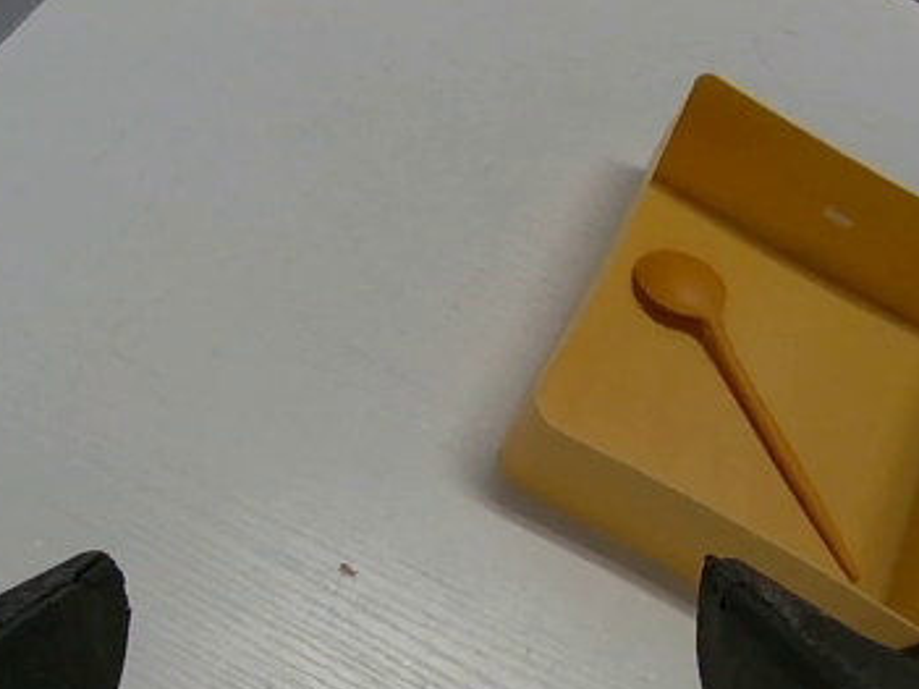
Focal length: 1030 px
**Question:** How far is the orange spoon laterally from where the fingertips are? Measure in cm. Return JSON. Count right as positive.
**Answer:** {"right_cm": 11}

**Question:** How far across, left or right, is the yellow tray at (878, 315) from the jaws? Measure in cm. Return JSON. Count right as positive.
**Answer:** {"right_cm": 22}

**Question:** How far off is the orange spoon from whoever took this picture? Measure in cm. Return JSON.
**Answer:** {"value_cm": 48}

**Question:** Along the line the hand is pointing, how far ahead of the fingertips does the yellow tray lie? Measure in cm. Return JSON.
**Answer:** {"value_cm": 30}

